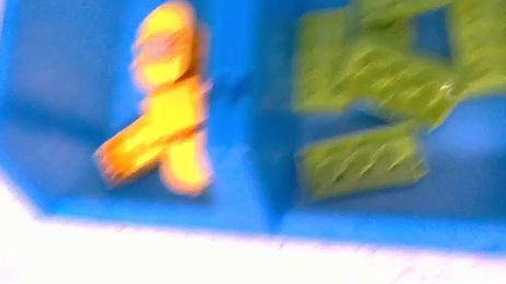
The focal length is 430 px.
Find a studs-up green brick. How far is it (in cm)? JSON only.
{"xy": [378, 159], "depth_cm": 24.7}
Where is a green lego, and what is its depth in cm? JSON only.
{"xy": [409, 86], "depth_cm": 24.4}
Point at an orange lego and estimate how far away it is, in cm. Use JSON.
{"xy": [165, 138], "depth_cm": 27.8}
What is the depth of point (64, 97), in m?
0.301
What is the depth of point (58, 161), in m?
0.296
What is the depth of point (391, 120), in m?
0.258
